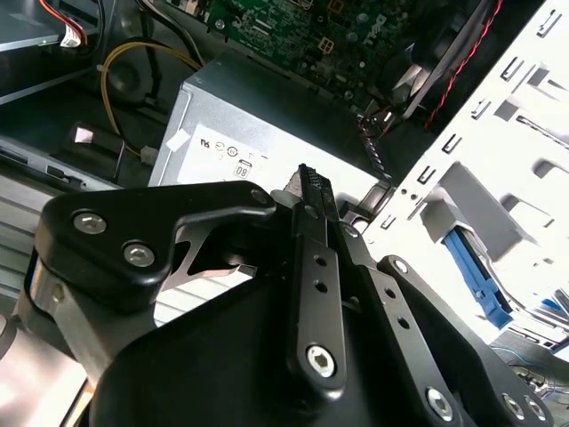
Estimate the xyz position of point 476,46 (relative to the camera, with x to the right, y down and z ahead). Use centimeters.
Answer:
(9.5, -8.1, 17.1)

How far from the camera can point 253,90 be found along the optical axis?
0.803ft

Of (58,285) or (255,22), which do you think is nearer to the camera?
(58,285)

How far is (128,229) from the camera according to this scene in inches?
3.02

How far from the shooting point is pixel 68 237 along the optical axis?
0.222 feet

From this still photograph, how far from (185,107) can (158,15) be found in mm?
156

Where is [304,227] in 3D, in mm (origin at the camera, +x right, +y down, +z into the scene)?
(7, 5, 113)

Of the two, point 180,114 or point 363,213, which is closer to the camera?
point 180,114

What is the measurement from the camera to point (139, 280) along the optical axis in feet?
0.22

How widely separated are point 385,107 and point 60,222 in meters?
0.26

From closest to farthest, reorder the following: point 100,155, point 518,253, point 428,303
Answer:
point 428,303 < point 100,155 < point 518,253

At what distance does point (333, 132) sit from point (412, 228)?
0.723ft

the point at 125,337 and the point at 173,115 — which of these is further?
the point at 173,115

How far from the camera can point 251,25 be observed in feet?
0.99

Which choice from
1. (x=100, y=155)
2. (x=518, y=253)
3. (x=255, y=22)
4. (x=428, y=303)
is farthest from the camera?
(x=255, y=22)

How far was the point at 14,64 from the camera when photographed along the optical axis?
0.23 metres

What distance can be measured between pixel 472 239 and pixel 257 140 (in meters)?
0.27

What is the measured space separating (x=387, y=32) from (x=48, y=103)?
28.5 cm

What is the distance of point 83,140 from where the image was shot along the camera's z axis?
0.22 meters

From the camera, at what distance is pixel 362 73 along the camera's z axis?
31.6 centimetres

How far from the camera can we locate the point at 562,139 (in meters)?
0.35

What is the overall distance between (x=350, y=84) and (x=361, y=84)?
0.034 ft

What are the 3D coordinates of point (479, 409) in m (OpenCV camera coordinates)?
(0.042, 0.042, 0.074)
